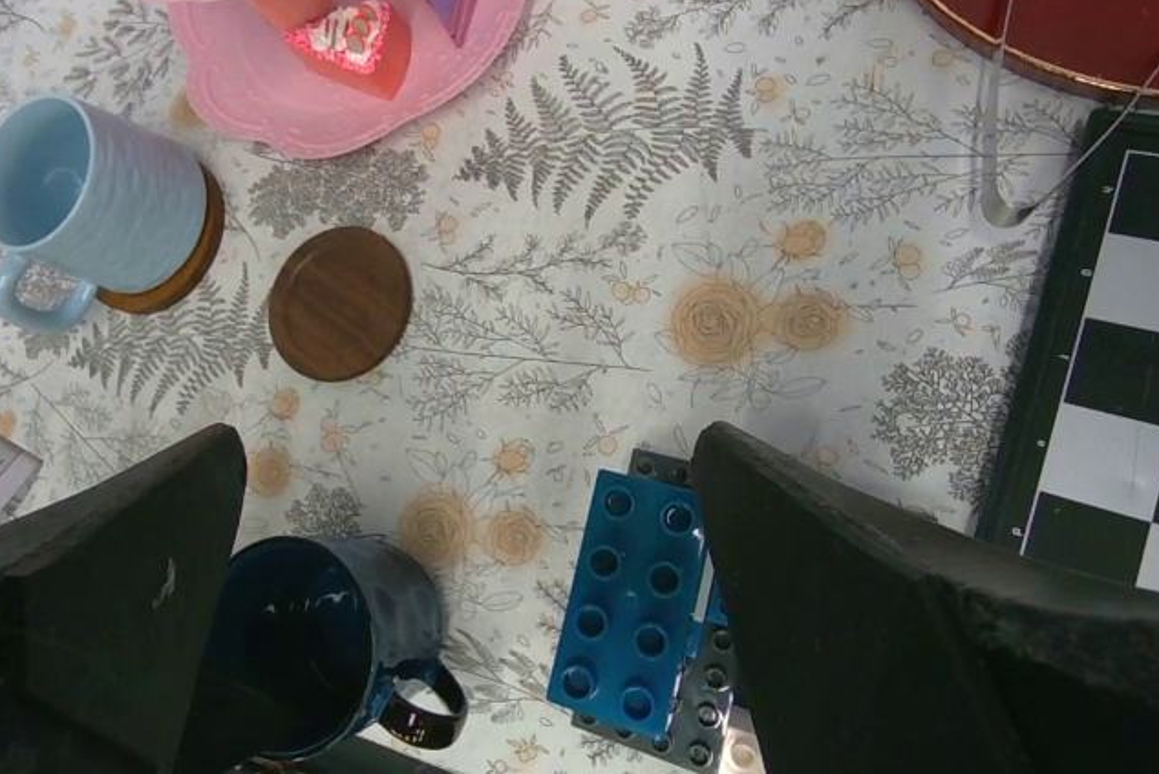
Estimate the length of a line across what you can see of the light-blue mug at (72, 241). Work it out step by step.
Actual span ≈ 13.7 cm
Edge pixels: (34, 330), (124, 120)
Span in pixels = √((124 - 34)² + (330 - 120)²) = 228 px
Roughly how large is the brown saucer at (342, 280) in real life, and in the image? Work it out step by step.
Actual span ≈ 8.9 cm
Edge pixels: (305, 375), (375, 234)
Span in pixels = √((375 - 305)² + (375 - 234)²) = 157 px
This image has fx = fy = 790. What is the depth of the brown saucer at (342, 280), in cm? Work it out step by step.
Depth = focal length · actual span / span in pixels = 790 · 8.9 / 157 = 44.8 cm
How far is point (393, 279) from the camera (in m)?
0.438
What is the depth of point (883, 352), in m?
0.349
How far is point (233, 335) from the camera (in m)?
0.474
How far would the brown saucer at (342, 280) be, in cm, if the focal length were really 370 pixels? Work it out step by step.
Depth = focal length · actual span / span in pixels = 370 · 8.9 / 157 = 21.0 cm
